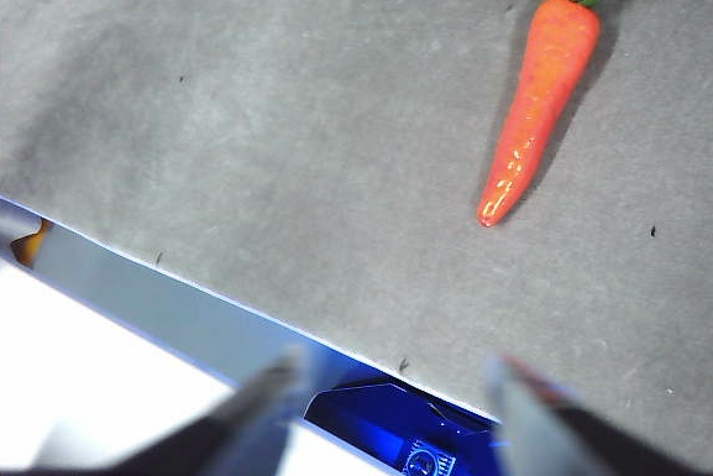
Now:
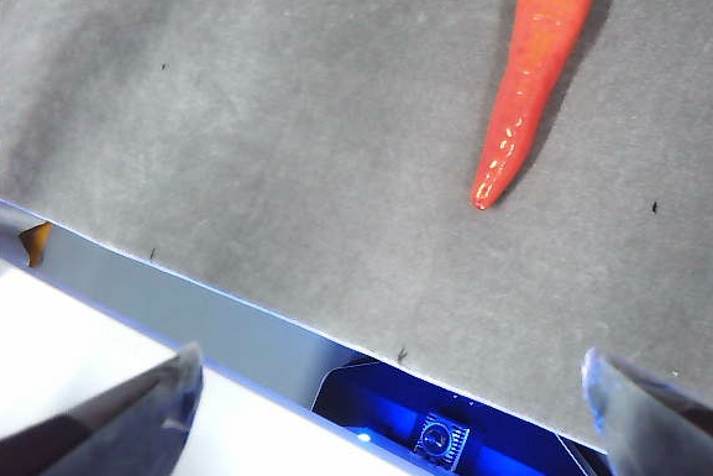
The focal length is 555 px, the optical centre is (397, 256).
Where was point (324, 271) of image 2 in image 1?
[330, 281]
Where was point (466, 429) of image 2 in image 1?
[452, 458]
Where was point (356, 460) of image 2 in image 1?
[354, 469]
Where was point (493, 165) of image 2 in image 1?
[500, 184]
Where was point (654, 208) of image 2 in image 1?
[652, 232]
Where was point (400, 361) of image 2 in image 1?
[402, 371]
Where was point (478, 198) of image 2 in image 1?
[485, 215]
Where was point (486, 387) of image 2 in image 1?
[485, 399]
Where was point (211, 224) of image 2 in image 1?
[220, 231]
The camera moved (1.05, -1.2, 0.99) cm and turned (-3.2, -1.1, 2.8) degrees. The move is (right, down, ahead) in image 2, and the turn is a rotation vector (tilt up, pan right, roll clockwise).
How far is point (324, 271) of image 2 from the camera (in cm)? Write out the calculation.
Same point in image 1: (330, 281)
Lens distortion: small
Without the rotation = (330, 281) rotated by (3.2, 1.1, -2.8) degrees = (341, 253)
Parallax in y = 253 - 271 = -18 px
Pixels from centre = 253 - 256 = -3 px
Depth = (focal length × move down - pixels from centre × move ahead) / parallax = (555 × (-1.2) - (-3) × 0.99) / (-18) = (-666 - (-2.97)) / (-18) = -663.03 / (-18) = 36.8 cm
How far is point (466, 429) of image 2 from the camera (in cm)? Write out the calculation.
Same point in image 1: (452, 458)
Lens distortion: small
Without the rotation = (452, 458) rotated by (3.2, 1.1, -2.8) degrees = (471, 421)
Parallax in y = 421 - 429 = -8 px, too small to triangulate
Depth ≈ 91.5 cm
